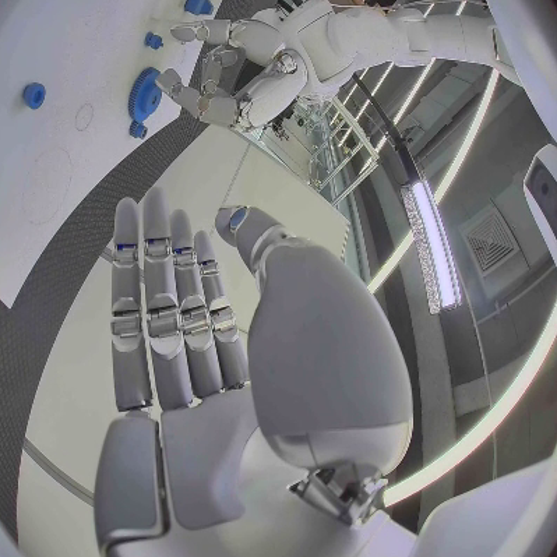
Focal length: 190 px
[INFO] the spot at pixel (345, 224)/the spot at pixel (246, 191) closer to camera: the spot at pixel (246, 191)
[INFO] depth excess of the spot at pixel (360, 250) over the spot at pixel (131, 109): 73.3 inches
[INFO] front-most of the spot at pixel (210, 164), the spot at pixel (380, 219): the spot at pixel (210, 164)
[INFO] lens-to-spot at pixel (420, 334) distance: 56.4 inches
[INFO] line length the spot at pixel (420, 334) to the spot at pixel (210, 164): 76.5 inches
